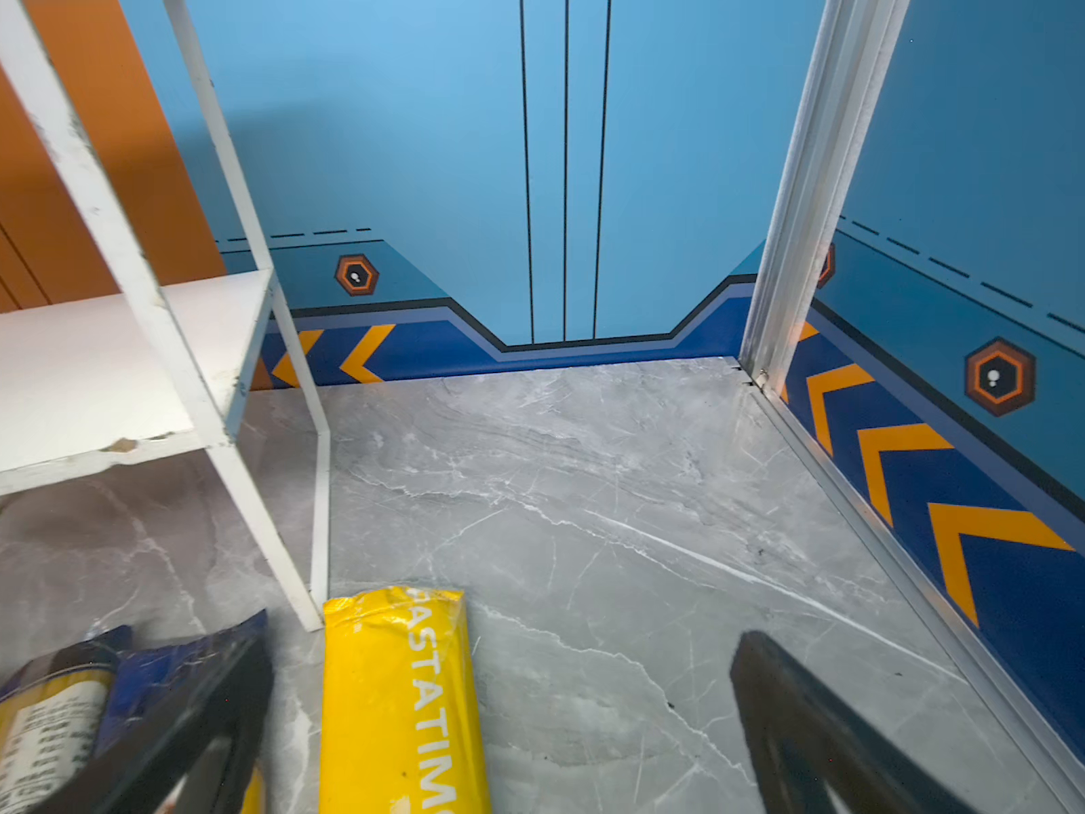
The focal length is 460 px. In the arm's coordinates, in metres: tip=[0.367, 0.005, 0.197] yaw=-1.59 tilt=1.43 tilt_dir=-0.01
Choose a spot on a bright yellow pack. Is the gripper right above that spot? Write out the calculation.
Bright yellow pack: at (398, 739)
Going straight down, the gripper lands: below the image
Gap right in the image ≈ -0.062 m
Gap up in the image ≈ 0.044 m
Image right, in the arm's axes = (cos(yaw), sin(yaw)) = (cos(-1.59), sin(-1.59)) = (-0.019, -1.000)
Image up, in the arm's axes = (-sin(yaw), cos(yaw)) = (1.000, -0.019)
Move = gap right · image right + gap up · image up = -0.062 · (-0.019, -1.000) + 0.044 · (1.000, -0.019) = (0.045, 0.061) m
Goal = tip + move = (0.367, 0.005) + (0.045, 0.061) = (0.412, 0.066) m
Length of the move = √(0.045² + 0.061²) = 0.076 m
Lined up (within 0.02 m)? 0.076 ≥ 0.02, so no
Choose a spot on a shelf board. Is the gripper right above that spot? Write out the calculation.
Shelf board: at (32, 397)
Going straight down, the gripper lands: below the image
Gap right in the image ≈ -0.247 m
Gap up in the image ≈ 0.147 m
Image right, in the arm's axes = (cos(yaw), sin(yaw)) = (cos(-1.59), sin(-1.59)) = (-0.019, -1.000)
Image up, in the arm's axes = (-sin(yaw), cos(yaw)) = (1.000, -0.019)
Move = gap right · image right + gap up · image up = -0.247 · (-0.019, -1.000) + 0.147 · (1.000, -0.019) = (0.152, 0.244) m
Goal = tip + move = (0.367, 0.005) + (0.152, 0.244) = (0.519, 0.249) m
Length of the move = √(0.152² + 0.244²) = 0.287 m
Lined up (within 0.02 m)? 0.287 ≥ 0.02, so no
